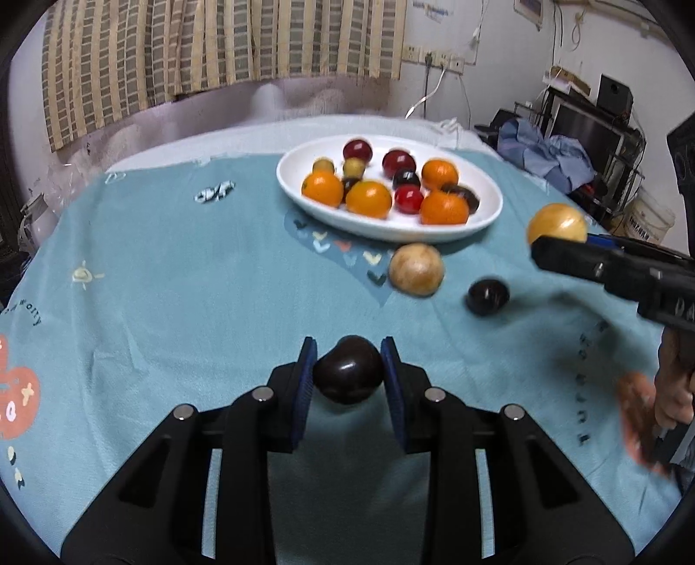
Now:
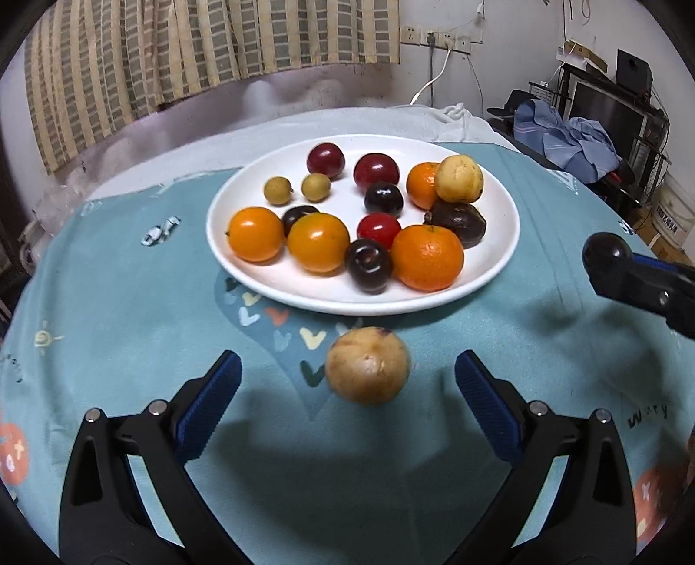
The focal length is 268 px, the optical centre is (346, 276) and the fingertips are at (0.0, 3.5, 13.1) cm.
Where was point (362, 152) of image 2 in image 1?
[387, 148]
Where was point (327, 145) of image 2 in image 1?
[359, 140]
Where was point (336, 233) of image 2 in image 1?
[386, 193]
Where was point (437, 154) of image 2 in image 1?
[443, 155]
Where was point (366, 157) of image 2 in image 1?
[392, 151]
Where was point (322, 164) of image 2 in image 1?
[356, 154]
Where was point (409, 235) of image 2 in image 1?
[434, 196]
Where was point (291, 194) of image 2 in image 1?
[335, 172]
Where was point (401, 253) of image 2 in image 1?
[430, 205]
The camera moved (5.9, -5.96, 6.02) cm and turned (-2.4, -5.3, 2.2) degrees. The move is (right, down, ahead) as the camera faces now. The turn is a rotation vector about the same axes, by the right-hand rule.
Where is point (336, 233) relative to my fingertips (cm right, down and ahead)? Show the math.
Match in image 1: (386, 193)
Lens distortion: small
Without the rotation = (386, 193) rotated by (2.4, 5.3, -2.2) degrees = (409, 177)
Shift in x = 409 - 336 = 73 px
Pixels from centre = 409 - 346 = 63 px
Depth = (focal length * move right - pixels from centre * move ahead) / shift = (268 * 5.9 - 63 * 6.02) / 73 = (1581.2 - 379.26) / 73 = 1201.94 / 73 = 16.5 cm
Right of the camera = (x - centre x) * depth / focal length = (336 - 346) * 16.5 / 268 = -0.6 cm
Down from the camera = (y - centre y) * depth / focal length = (233 - 276) * 16.5 / 268 = -2.6 cm
Offset = (right, down, depth) - fingertips = (-0.6, -2.6, 16.5) - (0.0, 3.5, 13.1) = (-0.6, -6.1, 3.4) cm
Is that point where the fingertips would close? no
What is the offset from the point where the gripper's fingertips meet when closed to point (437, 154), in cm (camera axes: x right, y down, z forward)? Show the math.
Match in image 1: (443, 155)
Lens distortion: too large to triangulate
Depth by eye ~ 26.2 cm
Right of the camera ~ 10.0 cm
Down from the camera ~ -13.4 cm
Offset = (right, down, depth) - fingertips = (10.0, -13.4, 26.2) - (0.0, 3.5, 13.1) = (10.0, -16.9, 13.1) cm
Is that point where the fingertips would close? no
